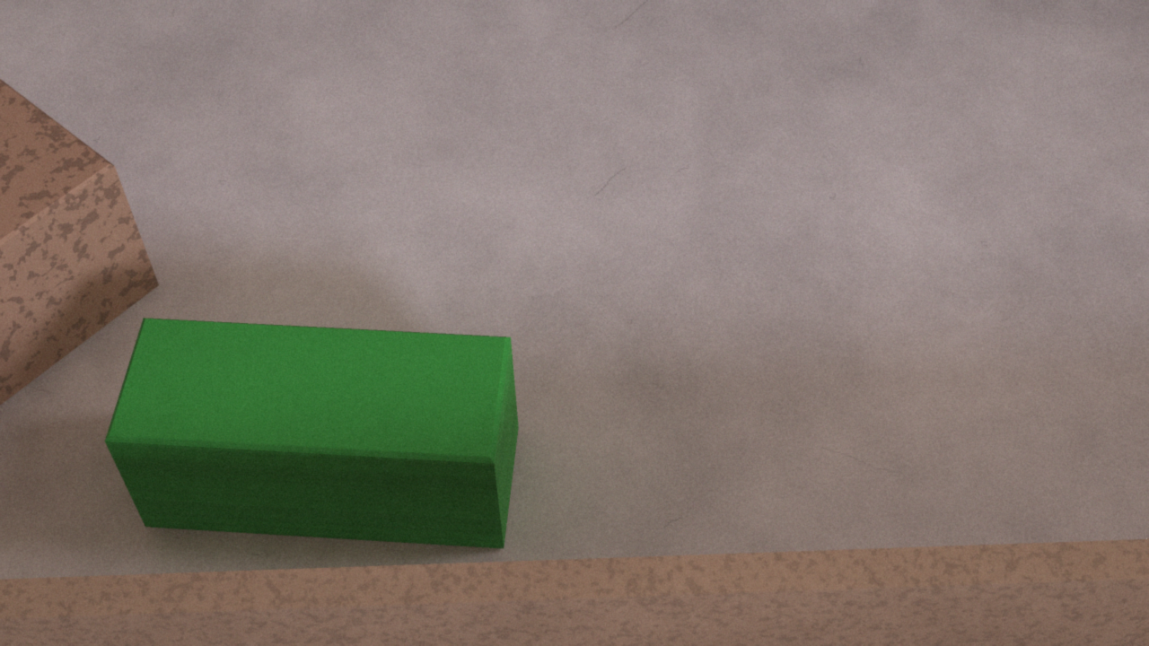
What depth does the camera see the block at <319, 432> at? Tell me briefly. It's 33.0 centimeters away.
Say whether pixel <51, 563> sits closer to the lens than pixel <670, 560> does. True or false? false
What's the depth to pixel <1076, 299>? Tell me briefly. Estimated at 39.6 centimeters.
